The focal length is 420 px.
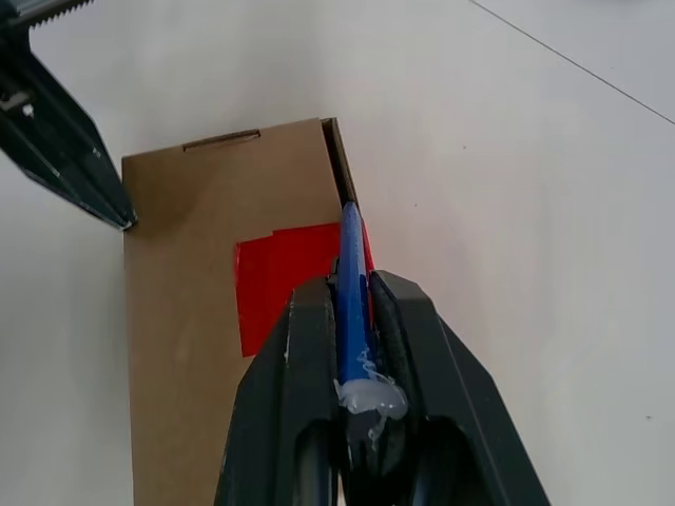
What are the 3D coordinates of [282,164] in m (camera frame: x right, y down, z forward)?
(-0.020, -0.035, 0.167)

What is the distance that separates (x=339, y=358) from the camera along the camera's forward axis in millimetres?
68

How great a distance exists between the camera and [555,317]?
0.646 ft

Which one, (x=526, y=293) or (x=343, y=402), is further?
(x=526, y=293)

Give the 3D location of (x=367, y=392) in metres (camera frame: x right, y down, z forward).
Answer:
(0.005, 0.021, 0.062)

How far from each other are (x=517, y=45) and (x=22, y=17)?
255mm

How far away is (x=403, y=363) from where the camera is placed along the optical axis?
6.5 cm

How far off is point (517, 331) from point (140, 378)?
163 millimetres

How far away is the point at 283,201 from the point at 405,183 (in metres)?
0.088

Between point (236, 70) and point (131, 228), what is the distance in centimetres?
14.4

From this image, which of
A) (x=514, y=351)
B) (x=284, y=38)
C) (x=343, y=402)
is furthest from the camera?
(x=284, y=38)

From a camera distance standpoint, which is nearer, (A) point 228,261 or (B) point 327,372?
(B) point 327,372

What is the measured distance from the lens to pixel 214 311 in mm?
148

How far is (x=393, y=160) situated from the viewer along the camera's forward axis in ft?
0.752

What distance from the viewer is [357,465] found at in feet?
0.193

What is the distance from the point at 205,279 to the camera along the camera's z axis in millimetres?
153

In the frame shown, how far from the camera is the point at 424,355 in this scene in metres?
0.064

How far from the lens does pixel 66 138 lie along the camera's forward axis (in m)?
0.152

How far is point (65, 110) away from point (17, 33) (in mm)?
28

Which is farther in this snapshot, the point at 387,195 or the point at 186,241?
the point at 387,195

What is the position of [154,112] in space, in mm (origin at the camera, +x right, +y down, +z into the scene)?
(-108, -85, 250)

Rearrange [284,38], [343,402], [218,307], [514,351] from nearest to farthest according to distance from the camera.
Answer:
[343,402] → [218,307] → [514,351] → [284,38]

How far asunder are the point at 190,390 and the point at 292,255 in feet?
0.190
